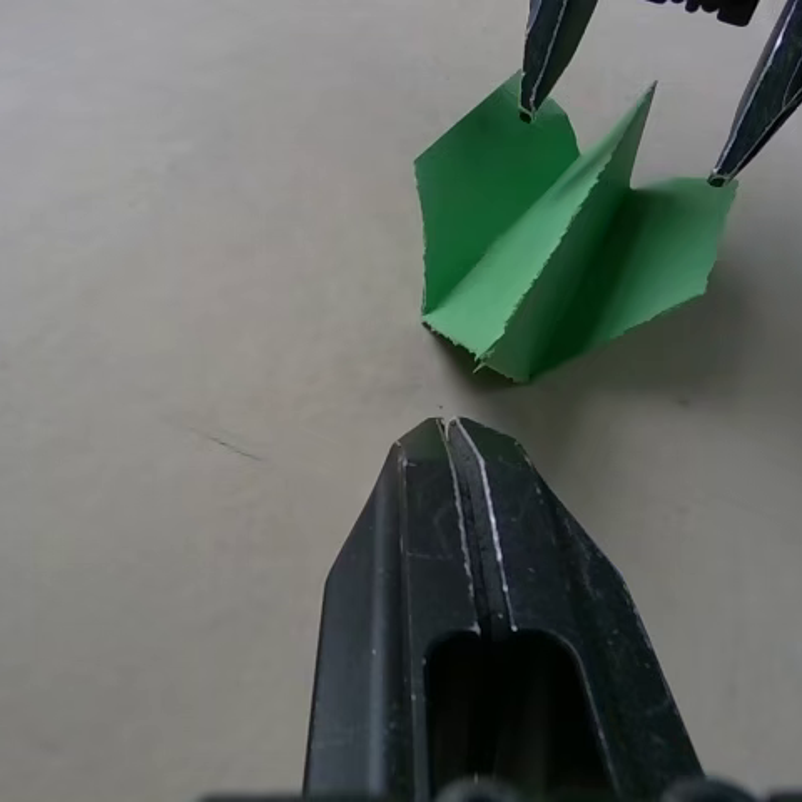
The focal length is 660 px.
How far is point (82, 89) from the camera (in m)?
0.183
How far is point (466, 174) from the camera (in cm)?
17.7
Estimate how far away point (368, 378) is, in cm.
14.7
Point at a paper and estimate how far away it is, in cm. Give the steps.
Pixel: (508, 241)
Edge pixels: (466, 117), (637, 323)
Size in the image = √((637 - 466)² + (323 - 117)²) = 268 px
Actual size ≈ 7.3 cm
Depth = focal length · actual size / size in the image = 660 · 7.3 / 268 = 18.0 cm
